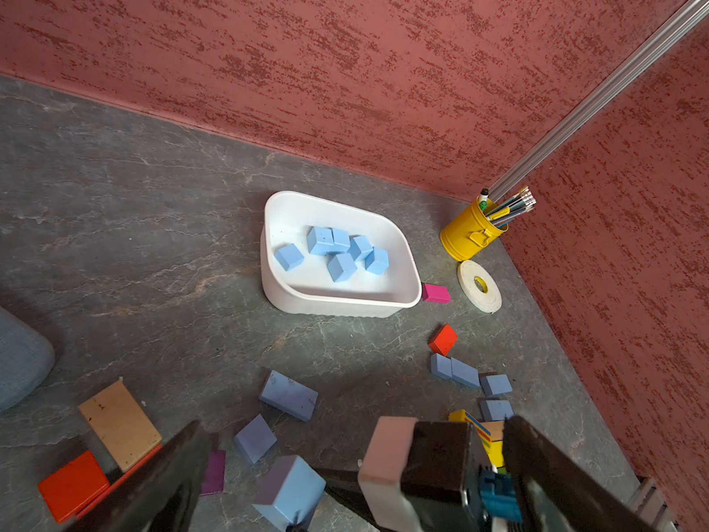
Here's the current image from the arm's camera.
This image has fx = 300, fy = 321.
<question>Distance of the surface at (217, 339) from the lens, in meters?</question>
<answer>0.338</answer>
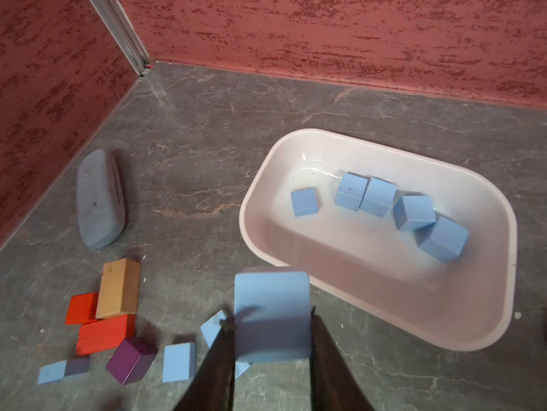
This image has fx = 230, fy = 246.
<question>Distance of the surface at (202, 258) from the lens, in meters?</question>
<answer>0.301</answer>
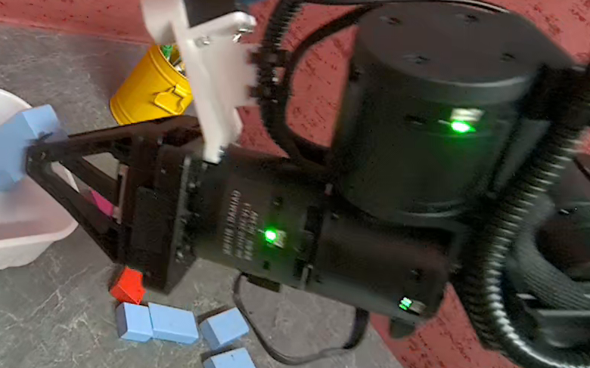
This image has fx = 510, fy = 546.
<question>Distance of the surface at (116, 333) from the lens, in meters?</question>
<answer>0.464</answer>
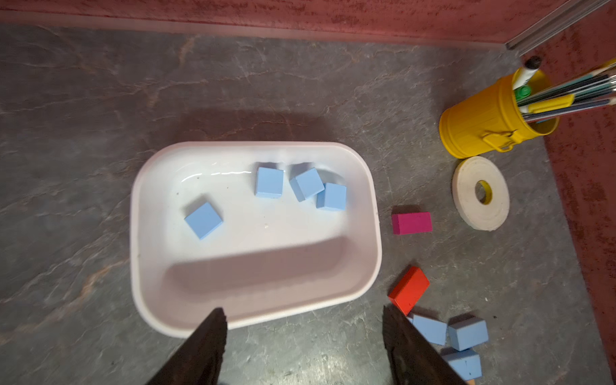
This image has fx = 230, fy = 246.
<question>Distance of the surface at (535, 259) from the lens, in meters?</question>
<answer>0.436</answer>
